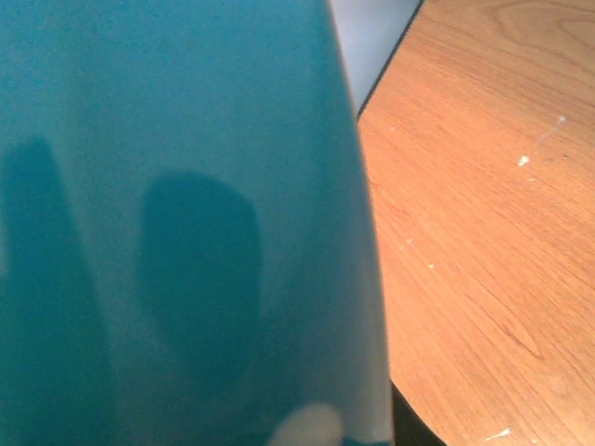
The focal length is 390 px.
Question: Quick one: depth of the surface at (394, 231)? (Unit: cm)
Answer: 37.5cm

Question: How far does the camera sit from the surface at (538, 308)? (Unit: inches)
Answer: 9.7in

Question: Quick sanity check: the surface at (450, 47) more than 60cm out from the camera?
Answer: no

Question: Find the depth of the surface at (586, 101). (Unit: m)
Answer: 0.247m

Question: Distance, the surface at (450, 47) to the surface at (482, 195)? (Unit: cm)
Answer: 15.7cm

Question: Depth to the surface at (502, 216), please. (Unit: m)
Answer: 0.281m

